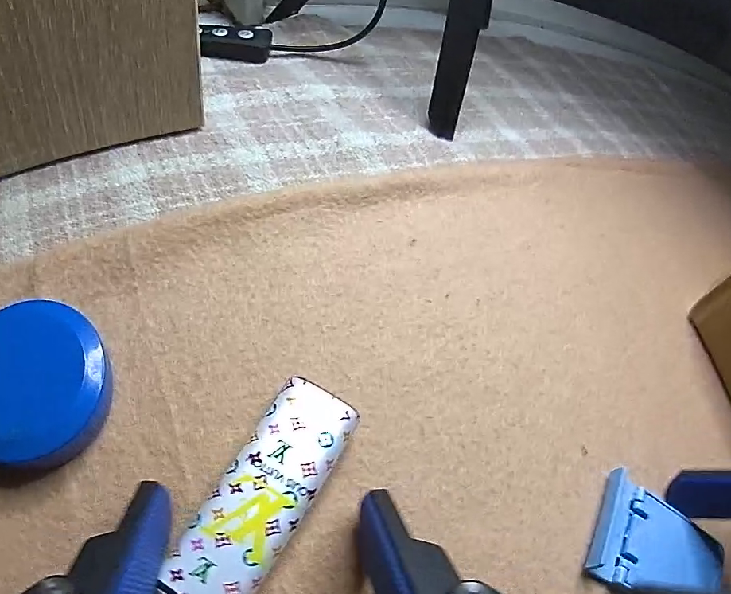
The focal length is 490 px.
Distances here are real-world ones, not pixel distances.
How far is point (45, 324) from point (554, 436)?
0.528 ft

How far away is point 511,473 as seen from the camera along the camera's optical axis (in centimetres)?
13.9

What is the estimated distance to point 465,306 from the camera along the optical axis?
169 mm

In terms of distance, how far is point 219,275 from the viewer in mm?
151

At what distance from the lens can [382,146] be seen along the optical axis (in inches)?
8.40

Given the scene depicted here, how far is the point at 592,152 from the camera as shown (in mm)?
270

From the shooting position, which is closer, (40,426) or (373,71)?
(40,426)

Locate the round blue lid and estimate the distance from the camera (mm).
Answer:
(29,383), 104 mm

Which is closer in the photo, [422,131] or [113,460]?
[113,460]

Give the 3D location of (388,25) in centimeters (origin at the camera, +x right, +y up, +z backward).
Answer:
(2.5, 18.7, -30.1)

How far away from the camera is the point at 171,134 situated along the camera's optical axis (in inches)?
7.43

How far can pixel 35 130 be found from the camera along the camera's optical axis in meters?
0.153

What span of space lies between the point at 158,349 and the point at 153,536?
5.8cm

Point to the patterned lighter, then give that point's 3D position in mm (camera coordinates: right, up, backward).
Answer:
(258, 518), at (-24, -52, -104)

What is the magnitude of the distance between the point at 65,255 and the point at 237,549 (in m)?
0.111

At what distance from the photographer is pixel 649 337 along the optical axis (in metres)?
0.191

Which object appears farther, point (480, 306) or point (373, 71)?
point (373, 71)

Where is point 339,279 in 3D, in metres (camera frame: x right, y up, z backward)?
(-0.009, 0.006, -0.161)

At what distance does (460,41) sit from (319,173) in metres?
0.102
